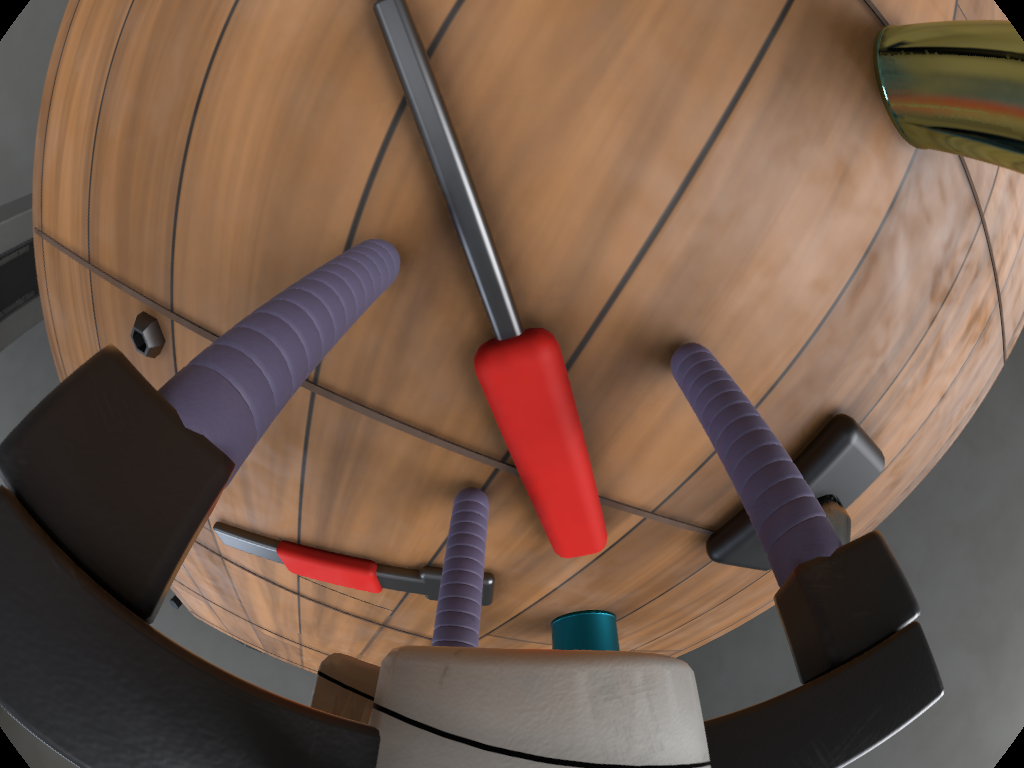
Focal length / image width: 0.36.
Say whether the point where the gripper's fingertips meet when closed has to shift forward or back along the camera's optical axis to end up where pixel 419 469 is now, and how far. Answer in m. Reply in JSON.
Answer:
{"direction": "forward", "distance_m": 0.028}

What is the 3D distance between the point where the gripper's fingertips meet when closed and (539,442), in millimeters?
24

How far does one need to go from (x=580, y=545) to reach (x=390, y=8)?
0.227 m

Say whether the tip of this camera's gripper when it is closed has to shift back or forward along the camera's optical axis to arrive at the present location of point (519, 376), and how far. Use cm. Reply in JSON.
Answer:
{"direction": "back", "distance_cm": 2.2}

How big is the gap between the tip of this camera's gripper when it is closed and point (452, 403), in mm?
27

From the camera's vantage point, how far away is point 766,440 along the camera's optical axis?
78 millimetres

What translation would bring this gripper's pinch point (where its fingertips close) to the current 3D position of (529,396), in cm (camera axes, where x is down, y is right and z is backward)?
(0.5, 0.4, 1.8)

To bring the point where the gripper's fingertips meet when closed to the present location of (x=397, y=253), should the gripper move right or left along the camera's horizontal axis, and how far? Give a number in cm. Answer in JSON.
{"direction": "left", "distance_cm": 3.7}

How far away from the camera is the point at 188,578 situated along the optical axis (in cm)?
33.8

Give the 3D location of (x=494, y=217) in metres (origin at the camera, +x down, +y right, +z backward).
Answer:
(-0.052, -0.005, -0.108)

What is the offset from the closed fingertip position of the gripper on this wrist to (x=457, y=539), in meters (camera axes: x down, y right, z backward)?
(0.065, -0.024, -0.002)

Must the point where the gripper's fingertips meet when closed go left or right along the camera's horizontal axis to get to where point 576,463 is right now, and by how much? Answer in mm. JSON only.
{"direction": "right", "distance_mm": 24}

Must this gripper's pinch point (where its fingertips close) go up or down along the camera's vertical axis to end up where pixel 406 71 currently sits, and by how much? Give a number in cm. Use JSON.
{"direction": "up", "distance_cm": 8.6}

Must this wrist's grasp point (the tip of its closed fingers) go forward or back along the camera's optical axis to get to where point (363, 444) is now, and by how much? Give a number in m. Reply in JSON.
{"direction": "forward", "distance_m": 0.021}

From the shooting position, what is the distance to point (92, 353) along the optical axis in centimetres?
13.7

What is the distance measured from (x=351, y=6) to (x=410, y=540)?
256 mm

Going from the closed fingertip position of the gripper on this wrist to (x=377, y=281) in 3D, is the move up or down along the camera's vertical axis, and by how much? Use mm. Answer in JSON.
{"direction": "up", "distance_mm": 26}

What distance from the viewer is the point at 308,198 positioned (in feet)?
0.338

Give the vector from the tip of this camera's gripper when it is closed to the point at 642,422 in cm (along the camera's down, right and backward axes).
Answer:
(1.7, 5.4, -0.9)

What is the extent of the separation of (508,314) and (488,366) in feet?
0.058
